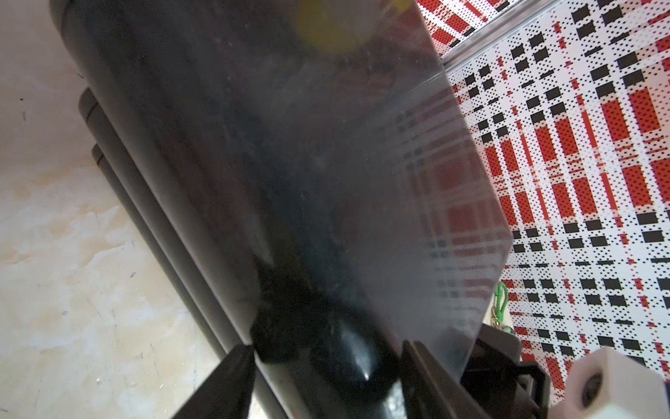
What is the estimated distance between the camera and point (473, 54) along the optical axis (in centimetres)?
63.2

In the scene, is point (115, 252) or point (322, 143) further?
point (115, 252)

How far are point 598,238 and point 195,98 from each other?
729 mm

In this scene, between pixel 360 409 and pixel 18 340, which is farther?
pixel 18 340

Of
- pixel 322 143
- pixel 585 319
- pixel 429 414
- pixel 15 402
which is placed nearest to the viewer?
pixel 429 414

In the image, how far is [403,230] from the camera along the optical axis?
116 mm

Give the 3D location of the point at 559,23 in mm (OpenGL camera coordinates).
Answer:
(436, 338, -523)

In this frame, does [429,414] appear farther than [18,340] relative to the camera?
No

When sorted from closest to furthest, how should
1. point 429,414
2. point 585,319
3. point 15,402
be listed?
1. point 429,414
2. point 15,402
3. point 585,319

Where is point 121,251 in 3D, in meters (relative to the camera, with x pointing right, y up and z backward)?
(-0.163, -0.030, -0.192)

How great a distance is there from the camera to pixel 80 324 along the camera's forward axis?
0.172m

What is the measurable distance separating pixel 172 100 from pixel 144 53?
0.015m

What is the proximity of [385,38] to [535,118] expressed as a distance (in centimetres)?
59.9

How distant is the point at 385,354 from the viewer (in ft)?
0.287

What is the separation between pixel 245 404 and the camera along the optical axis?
8.4 cm

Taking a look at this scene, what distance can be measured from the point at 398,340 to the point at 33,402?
0.227 meters

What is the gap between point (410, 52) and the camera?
0.156m

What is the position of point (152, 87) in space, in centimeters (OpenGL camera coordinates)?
(-5.6, 3.5, -7.7)

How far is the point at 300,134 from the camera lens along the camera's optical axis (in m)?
0.092

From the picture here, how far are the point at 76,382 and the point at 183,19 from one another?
0.222 metres

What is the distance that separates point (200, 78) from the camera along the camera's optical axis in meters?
0.078

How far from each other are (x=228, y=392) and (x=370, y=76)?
0.129 m

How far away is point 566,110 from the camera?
53.8cm
